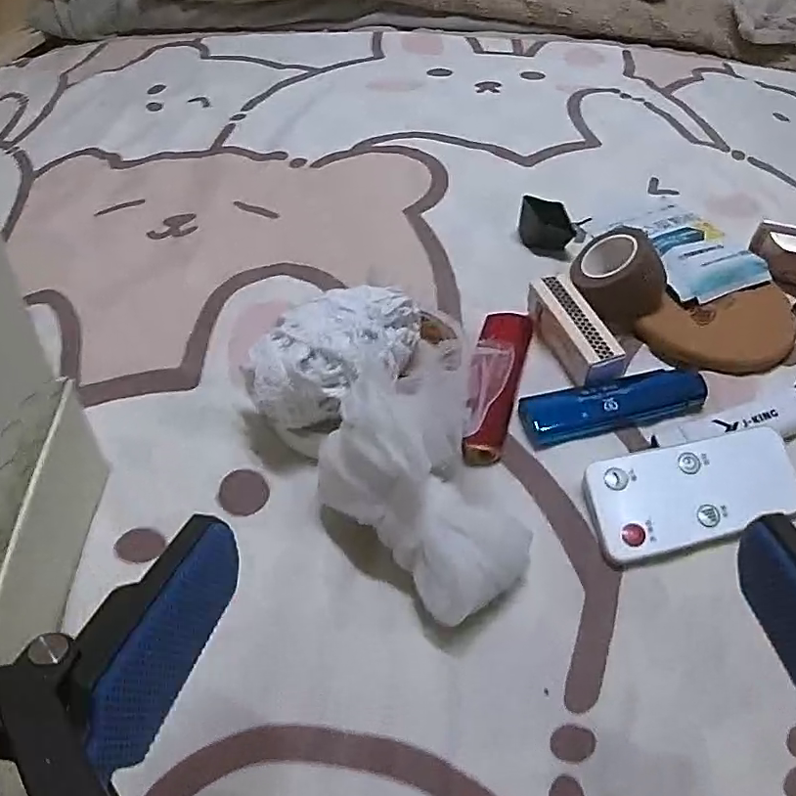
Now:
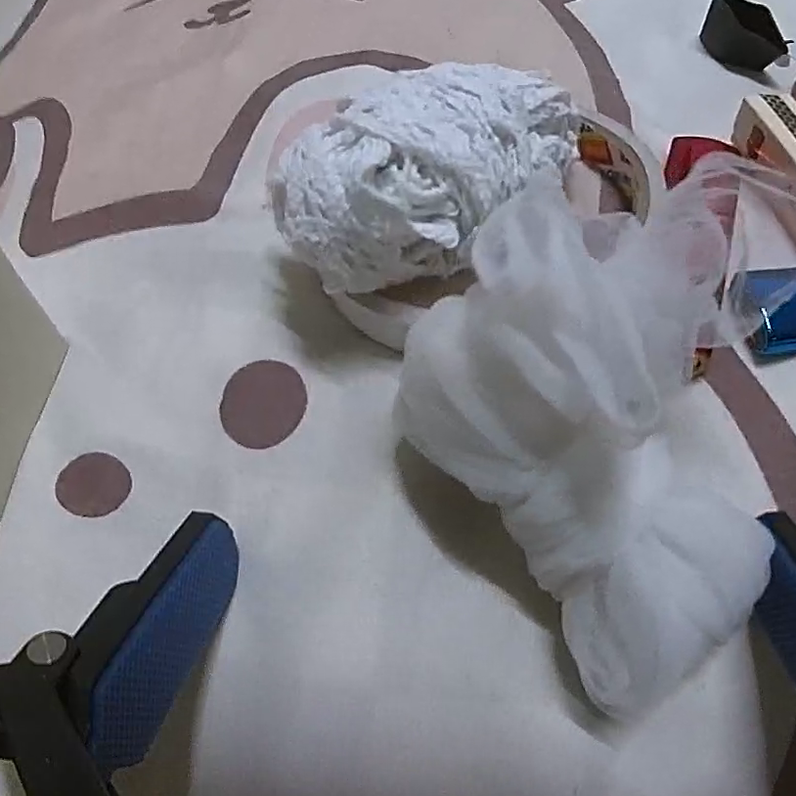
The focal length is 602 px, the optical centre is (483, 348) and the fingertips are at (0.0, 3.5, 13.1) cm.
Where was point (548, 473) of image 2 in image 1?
[389, 503]
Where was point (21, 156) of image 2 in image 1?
[43, 335]
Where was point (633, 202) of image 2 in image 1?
[453, 361]
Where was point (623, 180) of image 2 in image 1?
[449, 349]
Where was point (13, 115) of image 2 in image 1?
[26, 300]
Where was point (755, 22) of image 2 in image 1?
[552, 218]
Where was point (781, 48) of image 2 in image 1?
[573, 231]
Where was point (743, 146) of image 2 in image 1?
[533, 314]
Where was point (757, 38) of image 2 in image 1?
[554, 229]
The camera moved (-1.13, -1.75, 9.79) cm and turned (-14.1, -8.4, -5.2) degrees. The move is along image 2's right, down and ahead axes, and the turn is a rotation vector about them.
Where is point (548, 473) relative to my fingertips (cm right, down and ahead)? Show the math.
Same point in image 1: (389, 503)
Lens distortion: small
With the camera's turn undone = (389, 503) rotated by (14.1, 8.4, 5.2) degrees = (473, 346)
Disparity in y = 346 − 473 = -127 px
Pixels from centre = 346 − 348 = -2 px
Depth = (focal length × move down − pixels from centre × move ahead) ÷ disparity = (602 × (-1.75) − (-2) × 9.79) ÷ (-127) = (-1053.5 − (-19.58)) ÷ (-127) = -1033.92 ÷ (-127) = 8.1 cm
Right of the camera = (x − centre x) × depth ÷ focal length = (548 − 483) × 8.1 ÷ 602 = 0.9 cm
Down from the camera = (y − centre y) × depth ÷ focal length = (473 − 348) × 8.1 ÷ 602 = 1.7 cm
Offset = (right, down, depth) − fingertips = (0.9, 1.7, 8.1) − (0.0, 3.5, 13.1) = (0.9, -1.8, -5.0) cm
Between the fingers? no
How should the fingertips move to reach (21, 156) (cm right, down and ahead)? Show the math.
Same point in image 1: (43, 335)
Lens distortion: too large to triangulate
Depth by eye ≈ 16.5 cm
Right of the camera ≈ -17.1 cm
Down from the camera ≈ -7.1 cm
Offset = (right, down, depth) − fingertips = (-17.1, -7.1, 16.5) − (0.0, 3.5, 13.1) = (-17.1, -10.6, 3.4) cm
Between the fingers? no
